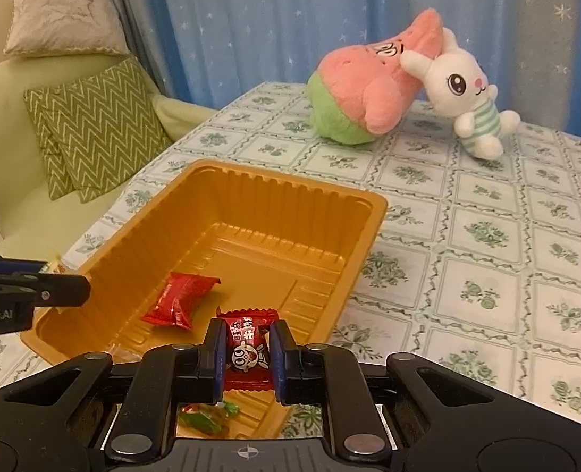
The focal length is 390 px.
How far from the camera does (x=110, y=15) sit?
114.5 centimetres

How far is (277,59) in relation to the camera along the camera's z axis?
3.345 feet

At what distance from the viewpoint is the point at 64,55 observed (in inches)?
41.88

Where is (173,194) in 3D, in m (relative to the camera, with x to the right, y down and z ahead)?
(-0.118, -0.042, 0.388)

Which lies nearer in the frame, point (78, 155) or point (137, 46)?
point (78, 155)

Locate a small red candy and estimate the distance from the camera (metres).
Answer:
[246, 343], 0.133 metres

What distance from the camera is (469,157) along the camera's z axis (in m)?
0.536

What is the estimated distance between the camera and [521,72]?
2.031 ft

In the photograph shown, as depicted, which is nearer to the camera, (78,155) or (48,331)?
(48,331)

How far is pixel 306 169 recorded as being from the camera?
52.1cm

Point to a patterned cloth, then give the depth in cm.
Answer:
(488, 239), 39.8 cm

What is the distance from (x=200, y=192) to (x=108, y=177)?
0.853 meters

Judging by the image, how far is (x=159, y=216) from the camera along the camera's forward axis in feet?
1.227

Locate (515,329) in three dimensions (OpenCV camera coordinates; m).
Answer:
(0.206, 0.083, 0.312)

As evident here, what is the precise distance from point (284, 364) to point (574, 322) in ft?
1.147

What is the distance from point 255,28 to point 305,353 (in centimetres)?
109.4

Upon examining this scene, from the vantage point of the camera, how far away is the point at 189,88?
1349 millimetres

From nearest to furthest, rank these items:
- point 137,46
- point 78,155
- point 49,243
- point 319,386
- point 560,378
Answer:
point 319,386
point 560,378
point 49,243
point 78,155
point 137,46

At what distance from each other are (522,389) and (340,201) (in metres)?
0.237
